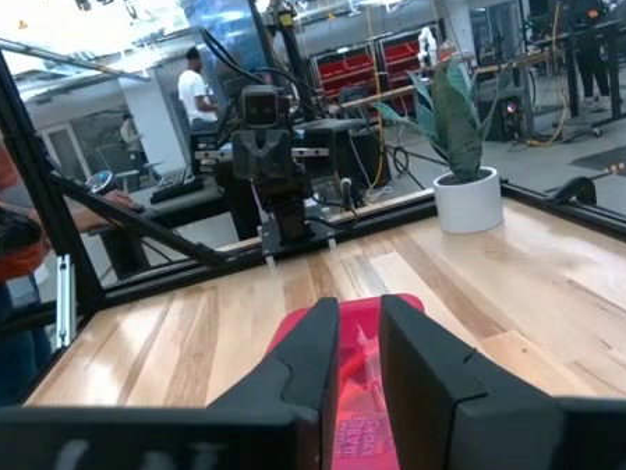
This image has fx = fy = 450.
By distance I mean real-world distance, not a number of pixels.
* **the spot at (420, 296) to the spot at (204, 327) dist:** 28 cm
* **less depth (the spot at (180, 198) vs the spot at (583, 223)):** the spot at (583, 223)
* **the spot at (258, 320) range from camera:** 57 cm
